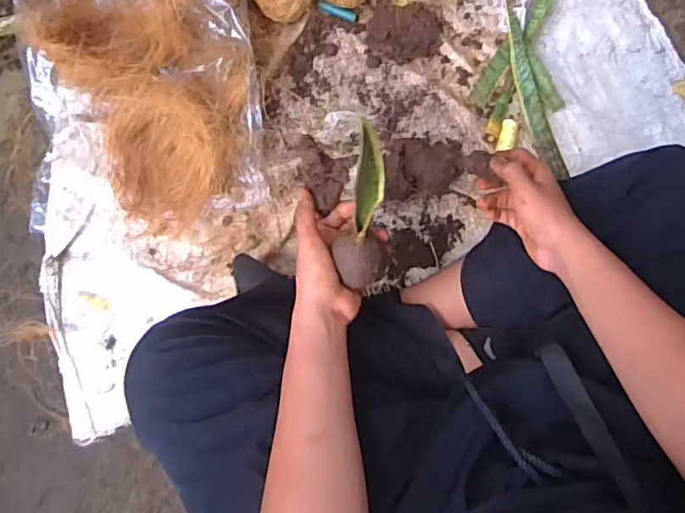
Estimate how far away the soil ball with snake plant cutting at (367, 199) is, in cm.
49.1
